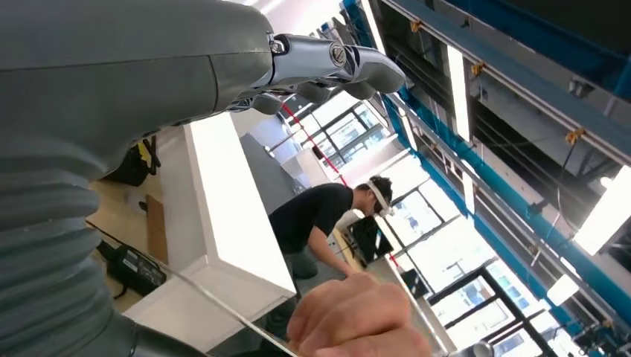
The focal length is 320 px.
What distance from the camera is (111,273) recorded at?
0.548m
